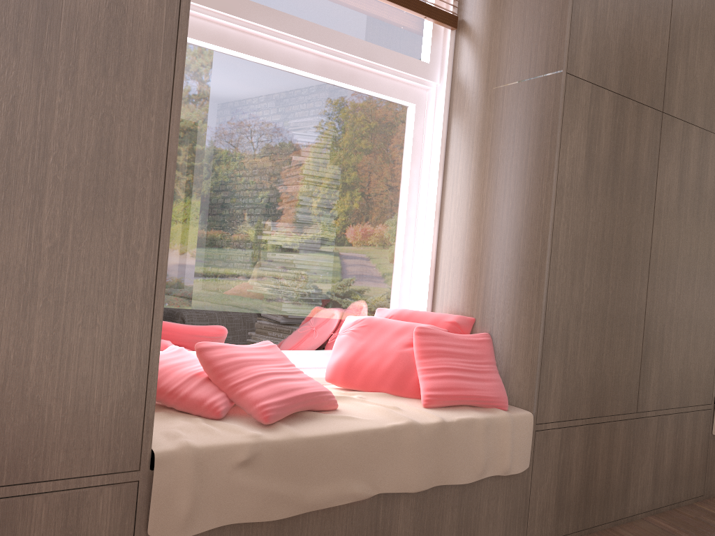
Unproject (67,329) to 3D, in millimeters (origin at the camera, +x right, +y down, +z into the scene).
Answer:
(-638, 136, 1362)

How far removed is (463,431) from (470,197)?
102 centimetres

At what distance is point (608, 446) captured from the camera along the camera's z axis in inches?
102

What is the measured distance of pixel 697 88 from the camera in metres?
2.86

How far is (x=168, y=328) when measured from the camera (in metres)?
2.22

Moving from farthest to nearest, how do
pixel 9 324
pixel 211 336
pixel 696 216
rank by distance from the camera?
1. pixel 696 216
2. pixel 211 336
3. pixel 9 324

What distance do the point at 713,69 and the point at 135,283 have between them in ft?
9.31

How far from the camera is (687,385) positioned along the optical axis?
116 inches

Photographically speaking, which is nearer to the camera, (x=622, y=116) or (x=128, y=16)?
(x=128, y=16)

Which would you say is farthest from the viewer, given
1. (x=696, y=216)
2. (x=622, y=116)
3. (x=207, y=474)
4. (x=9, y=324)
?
(x=696, y=216)

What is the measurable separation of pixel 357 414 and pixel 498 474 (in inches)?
23.1

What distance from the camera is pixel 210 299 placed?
231cm

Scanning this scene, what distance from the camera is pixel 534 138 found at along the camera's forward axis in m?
2.38

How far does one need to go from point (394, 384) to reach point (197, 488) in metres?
0.94

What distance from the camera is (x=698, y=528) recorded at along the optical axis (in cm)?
270

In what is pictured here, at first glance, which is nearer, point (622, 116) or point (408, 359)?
point (408, 359)

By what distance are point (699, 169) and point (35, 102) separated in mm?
2798

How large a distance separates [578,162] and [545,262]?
1.38ft

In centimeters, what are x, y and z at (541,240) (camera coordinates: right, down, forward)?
(69, -10, 232)

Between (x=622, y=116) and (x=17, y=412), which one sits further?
(x=622, y=116)

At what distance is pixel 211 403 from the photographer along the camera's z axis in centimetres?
177

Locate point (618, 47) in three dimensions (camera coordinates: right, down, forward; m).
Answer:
(1.05, -0.89, 2.49)

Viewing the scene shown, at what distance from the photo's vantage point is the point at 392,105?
9.02ft
